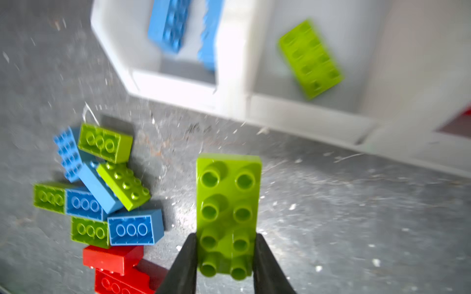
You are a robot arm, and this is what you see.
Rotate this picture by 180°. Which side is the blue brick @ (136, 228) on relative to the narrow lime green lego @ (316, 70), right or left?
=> right
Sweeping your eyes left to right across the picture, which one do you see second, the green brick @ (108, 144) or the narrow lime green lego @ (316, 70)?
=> the narrow lime green lego
